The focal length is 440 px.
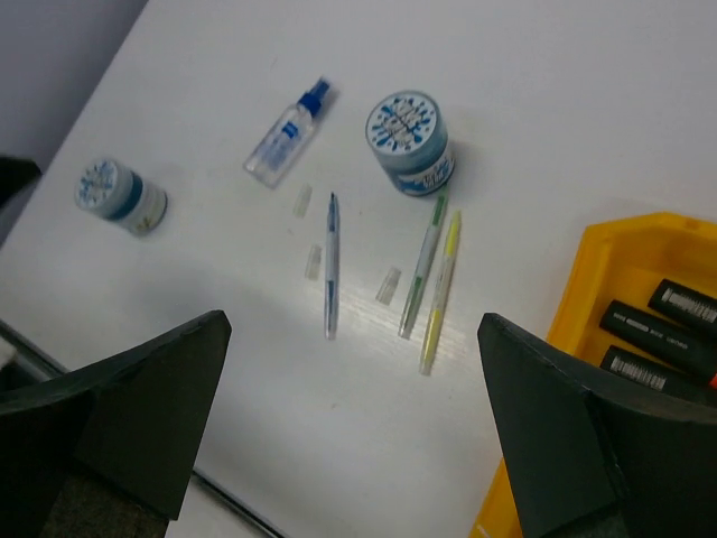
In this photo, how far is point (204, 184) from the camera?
508mm

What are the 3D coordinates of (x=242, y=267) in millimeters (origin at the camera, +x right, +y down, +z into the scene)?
(-129, 2, 453)

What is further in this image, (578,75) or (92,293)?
(92,293)

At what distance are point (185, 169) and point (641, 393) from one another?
0.541 metres

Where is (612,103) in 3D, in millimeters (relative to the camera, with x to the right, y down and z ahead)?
(210, -139, 374)

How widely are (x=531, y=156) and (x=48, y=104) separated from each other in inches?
26.68

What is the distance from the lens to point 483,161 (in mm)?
399

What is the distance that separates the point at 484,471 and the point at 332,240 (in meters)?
0.236

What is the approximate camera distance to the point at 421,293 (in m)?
0.379

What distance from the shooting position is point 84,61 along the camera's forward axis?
0.662 meters

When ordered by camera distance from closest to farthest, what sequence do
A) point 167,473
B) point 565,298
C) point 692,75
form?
point 167,473
point 565,298
point 692,75

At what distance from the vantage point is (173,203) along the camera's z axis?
51.7 cm

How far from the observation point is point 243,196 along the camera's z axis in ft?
1.581

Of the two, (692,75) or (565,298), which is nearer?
(565,298)

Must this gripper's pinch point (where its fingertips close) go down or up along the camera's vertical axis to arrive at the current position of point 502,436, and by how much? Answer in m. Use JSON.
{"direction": "down", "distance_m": 0.030}

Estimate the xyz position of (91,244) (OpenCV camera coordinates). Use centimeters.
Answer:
(-34.6, -2.6, 54.4)

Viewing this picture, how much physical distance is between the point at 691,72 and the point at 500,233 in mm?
205

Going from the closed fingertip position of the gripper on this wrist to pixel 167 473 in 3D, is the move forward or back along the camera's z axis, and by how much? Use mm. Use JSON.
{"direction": "back", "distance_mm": 42}

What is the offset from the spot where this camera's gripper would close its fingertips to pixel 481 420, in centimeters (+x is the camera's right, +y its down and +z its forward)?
(9.2, 9.9, 18.4)

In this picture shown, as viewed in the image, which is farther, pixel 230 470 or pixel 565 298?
pixel 230 470

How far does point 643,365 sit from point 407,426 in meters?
0.176

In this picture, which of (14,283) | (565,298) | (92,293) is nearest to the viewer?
(565,298)

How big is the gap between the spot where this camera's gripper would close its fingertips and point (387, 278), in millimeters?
247

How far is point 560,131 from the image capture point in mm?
382

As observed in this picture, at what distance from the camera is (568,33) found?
0.409m

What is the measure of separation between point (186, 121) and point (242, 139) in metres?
0.101

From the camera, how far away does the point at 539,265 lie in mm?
354
